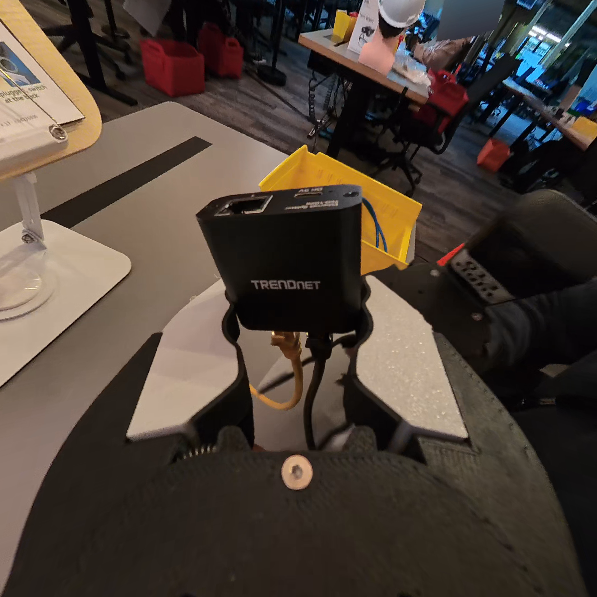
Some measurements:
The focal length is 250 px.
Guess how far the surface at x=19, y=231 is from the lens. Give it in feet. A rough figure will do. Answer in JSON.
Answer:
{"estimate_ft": 1}
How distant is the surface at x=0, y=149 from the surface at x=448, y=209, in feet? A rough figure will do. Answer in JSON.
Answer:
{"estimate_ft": 10}
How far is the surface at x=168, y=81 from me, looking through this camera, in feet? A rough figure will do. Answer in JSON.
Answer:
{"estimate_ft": 7}
